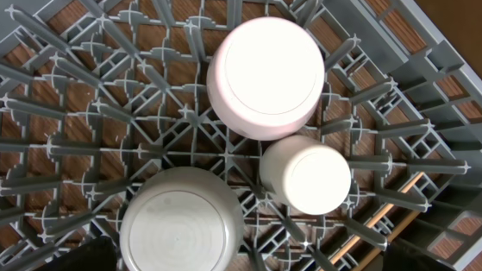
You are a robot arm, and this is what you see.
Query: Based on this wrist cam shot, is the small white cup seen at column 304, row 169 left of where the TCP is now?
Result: no
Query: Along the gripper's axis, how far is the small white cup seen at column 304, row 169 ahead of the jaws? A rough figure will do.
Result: 12 centimetres forward.
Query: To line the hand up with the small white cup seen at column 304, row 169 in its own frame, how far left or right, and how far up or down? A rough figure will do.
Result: 4 centimetres right, 4 centimetres down.
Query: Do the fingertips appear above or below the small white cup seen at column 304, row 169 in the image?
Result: Below.
